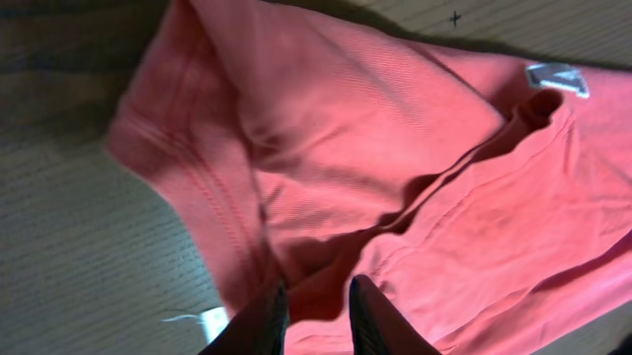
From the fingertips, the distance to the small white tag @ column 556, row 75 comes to 0.17 metres.
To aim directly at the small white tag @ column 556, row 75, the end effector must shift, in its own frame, up.
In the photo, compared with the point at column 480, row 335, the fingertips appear higher.
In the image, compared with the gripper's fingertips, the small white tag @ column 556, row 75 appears higher.
